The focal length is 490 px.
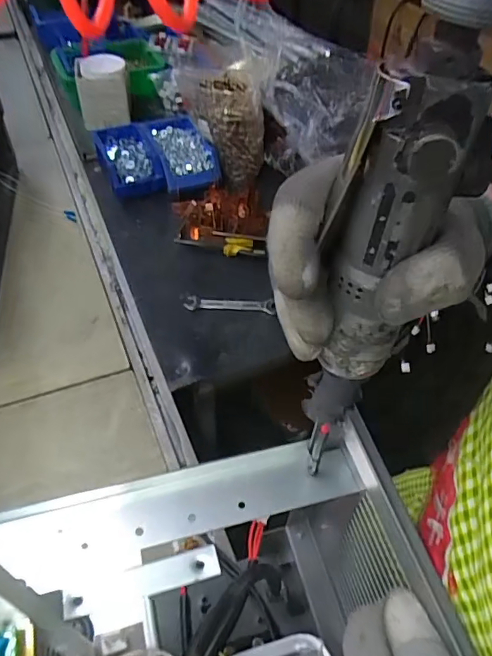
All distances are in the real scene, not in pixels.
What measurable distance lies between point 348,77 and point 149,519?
1123 millimetres

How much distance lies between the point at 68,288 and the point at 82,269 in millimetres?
47

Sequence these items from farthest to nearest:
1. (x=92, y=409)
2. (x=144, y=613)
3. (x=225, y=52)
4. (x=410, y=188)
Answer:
1. (x=225, y=52)
2. (x=92, y=409)
3. (x=144, y=613)
4. (x=410, y=188)

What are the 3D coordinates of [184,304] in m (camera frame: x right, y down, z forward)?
(-0.101, -0.038, 0.814)

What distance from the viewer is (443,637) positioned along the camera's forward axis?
227 mm

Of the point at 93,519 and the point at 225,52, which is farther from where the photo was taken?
the point at 225,52

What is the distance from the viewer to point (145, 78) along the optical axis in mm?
1130

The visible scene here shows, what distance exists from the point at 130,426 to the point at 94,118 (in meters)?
0.750

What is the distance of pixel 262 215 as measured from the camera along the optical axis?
95.9 centimetres

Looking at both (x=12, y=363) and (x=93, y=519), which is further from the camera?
(x=12, y=363)

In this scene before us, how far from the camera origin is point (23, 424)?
26.22 inches

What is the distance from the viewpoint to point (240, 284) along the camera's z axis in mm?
837

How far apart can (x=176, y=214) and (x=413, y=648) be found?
85.5 cm

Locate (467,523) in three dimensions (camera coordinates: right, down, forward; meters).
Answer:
(0.107, 0.095, 0.236)

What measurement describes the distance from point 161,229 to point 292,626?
0.690m

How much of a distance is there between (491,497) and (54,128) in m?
1.228

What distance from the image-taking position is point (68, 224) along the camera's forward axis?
0.959 m

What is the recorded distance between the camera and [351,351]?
0.241 metres

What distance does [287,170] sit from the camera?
106.7cm

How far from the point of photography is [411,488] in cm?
58.4

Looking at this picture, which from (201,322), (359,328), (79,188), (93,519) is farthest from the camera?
(79,188)

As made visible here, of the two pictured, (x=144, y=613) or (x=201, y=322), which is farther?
(x=201, y=322)

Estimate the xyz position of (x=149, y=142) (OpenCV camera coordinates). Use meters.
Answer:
(-0.196, -0.376, 1.020)
